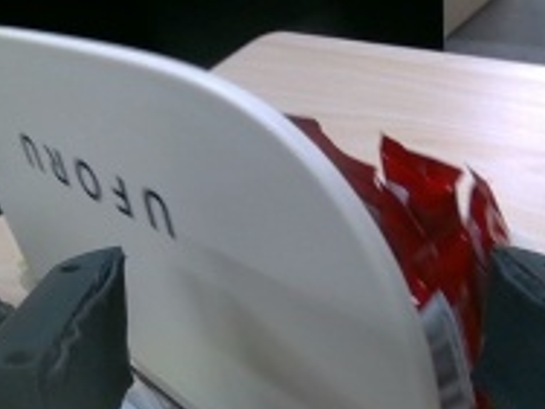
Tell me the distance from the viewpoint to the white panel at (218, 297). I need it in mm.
94 millimetres
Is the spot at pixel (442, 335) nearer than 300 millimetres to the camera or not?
yes
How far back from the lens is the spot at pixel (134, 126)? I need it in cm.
9.0 centimetres
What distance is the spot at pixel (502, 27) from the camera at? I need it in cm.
173.9 centimetres
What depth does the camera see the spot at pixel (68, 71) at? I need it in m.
0.095 metres
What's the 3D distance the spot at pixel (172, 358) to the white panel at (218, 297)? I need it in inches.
2.1 inches
